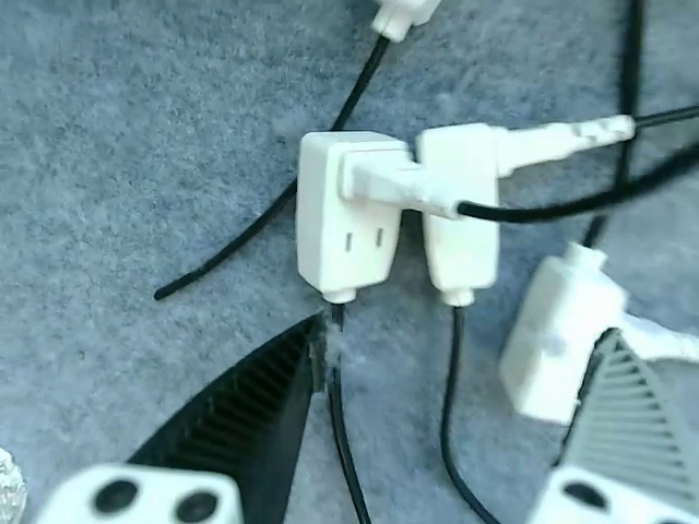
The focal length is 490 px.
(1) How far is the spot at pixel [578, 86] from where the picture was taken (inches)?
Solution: 6.1
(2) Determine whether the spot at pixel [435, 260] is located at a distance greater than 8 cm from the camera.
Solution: Yes
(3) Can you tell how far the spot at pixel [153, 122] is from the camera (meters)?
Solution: 0.180
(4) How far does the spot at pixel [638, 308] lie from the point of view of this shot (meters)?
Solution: 0.171
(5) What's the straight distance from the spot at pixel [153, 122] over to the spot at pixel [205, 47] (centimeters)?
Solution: 3.4
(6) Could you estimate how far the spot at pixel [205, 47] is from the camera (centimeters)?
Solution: 16.9
